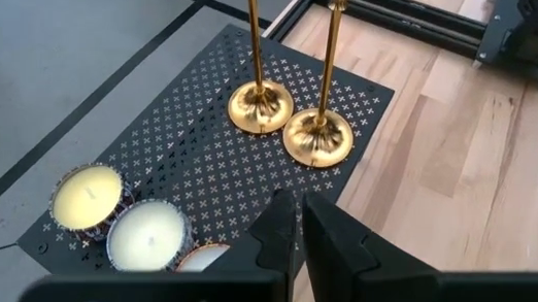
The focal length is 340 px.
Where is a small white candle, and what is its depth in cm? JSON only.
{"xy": [146, 239], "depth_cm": 24.7}
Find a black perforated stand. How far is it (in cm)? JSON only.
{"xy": [190, 161], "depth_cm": 32.0}
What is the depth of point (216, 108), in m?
0.351
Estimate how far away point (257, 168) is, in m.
0.316
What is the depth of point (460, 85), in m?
0.539
